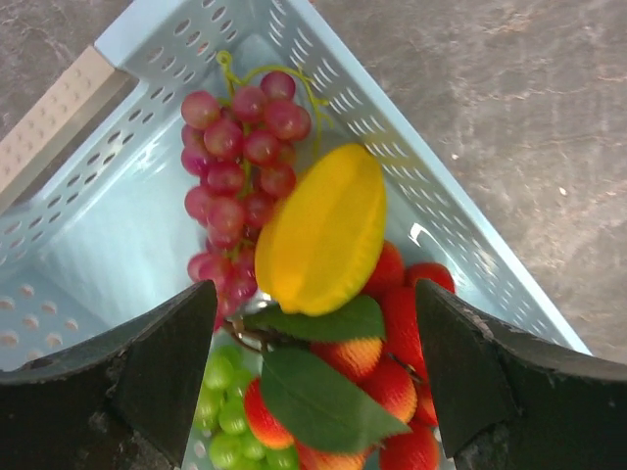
From the camera's viewpoint, the farther of pixel (329, 446) and the light blue basket at (89, 265) is the light blue basket at (89, 265).
The image puts pixel (409, 73) at a depth of 0.221 metres.
Looking through the camera, pixel (271, 352) is about 0.187 metres away.
For the ridged yellow fruit at (323, 230) versus pixel (587, 305), the deeper object is pixel (587, 305).
Pixel (194, 381) is at a depth of 0.116 metres.
